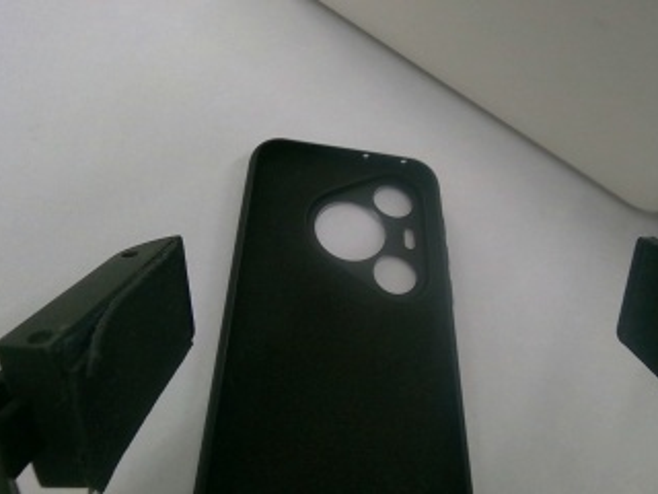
What's the distance to the phone case near (340,340) from the camera position? Use cm.
Answer: Approximately 15.2 cm.
What's the z-distance of the spot at (17,149) from the camera? Use cm.
Answer: I'd say 17.4 cm.
The spot at (321,235) — depth? Use cm.
Answer: 17.6 cm, roughly.
How far away from the viewer does the spot at (430,114) sit? Use cm.
Answer: It's 22.7 cm away.
Which has the larger distance to the camera, the spot at (510,73) or the spot at (256,344)?
Answer: I think the spot at (510,73).
What's the depth to the spot at (447,346)? Use cm.
Answer: It's 15.7 cm away.
Taking depth into account, what's the distance between the spot at (430,114) and the phone case near (340,340)? Use cm.
Answer: My estimate is 13.4 cm.
